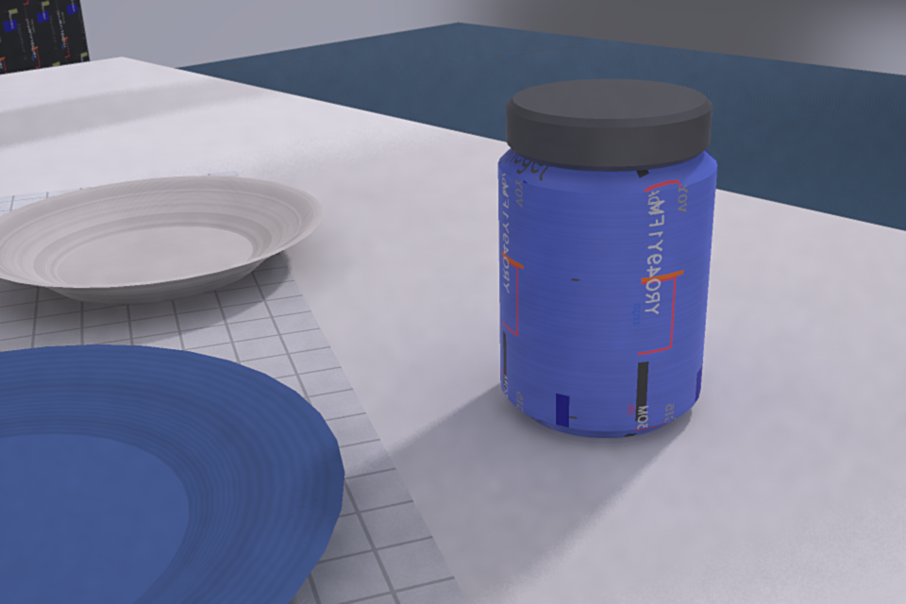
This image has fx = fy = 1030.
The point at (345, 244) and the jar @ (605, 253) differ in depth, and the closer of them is the jar @ (605, 253).
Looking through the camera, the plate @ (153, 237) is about 504 mm away.
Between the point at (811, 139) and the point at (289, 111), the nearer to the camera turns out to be the point at (289, 111).
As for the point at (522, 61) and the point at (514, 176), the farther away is the point at (522, 61).
